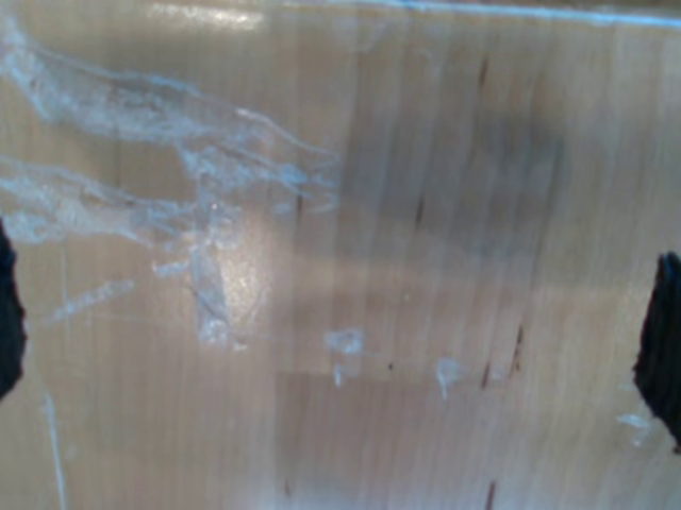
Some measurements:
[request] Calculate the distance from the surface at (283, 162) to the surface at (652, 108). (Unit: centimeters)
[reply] About 4.7 centimeters.
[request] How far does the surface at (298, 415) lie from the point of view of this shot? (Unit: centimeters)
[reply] About 10.3 centimeters.
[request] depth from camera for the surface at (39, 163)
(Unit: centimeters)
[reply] About 8.9 centimeters.
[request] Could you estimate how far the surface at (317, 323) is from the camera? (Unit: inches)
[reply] About 3.8 inches.
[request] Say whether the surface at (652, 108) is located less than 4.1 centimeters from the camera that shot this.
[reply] No.
